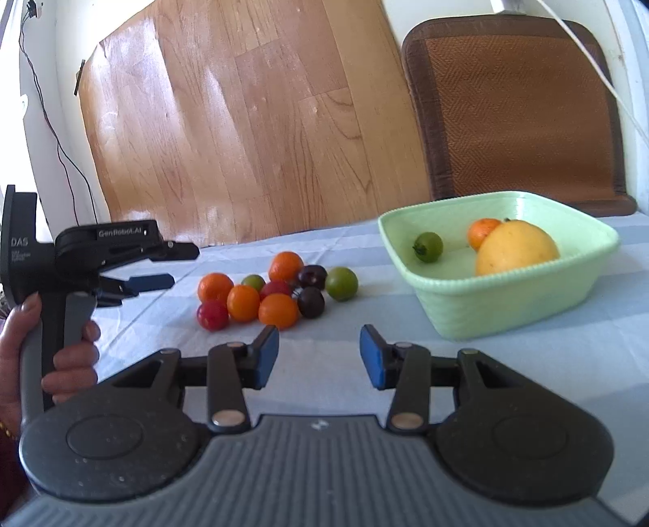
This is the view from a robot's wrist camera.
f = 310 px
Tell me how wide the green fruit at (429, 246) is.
1.2 inches
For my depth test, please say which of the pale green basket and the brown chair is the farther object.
the brown chair
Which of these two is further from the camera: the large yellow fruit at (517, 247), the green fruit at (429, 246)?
the green fruit
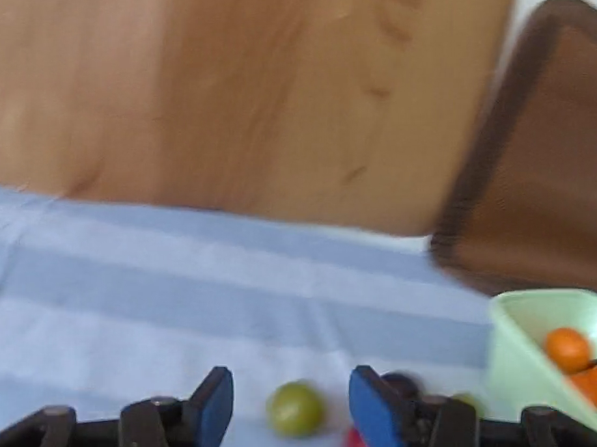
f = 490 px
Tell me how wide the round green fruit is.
1.1 inches
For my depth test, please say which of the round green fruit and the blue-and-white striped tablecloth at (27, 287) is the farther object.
the blue-and-white striped tablecloth
